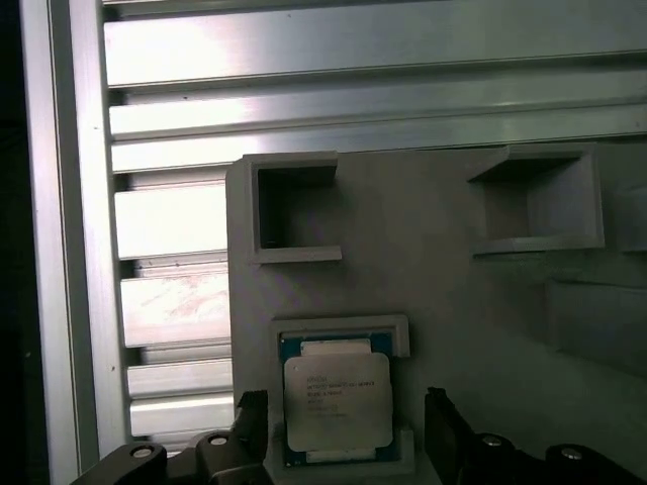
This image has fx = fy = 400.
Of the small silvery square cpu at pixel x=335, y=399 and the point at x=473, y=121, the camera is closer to the small silvery square cpu at pixel x=335, y=399.
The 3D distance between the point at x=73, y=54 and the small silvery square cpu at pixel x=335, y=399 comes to 19cm.
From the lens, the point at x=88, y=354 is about 18cm away.
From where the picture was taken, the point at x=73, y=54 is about 18cm away.
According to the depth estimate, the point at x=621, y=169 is 18cm from the camera.
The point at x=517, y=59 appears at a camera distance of 19cm.
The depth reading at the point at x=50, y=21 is 18cm.
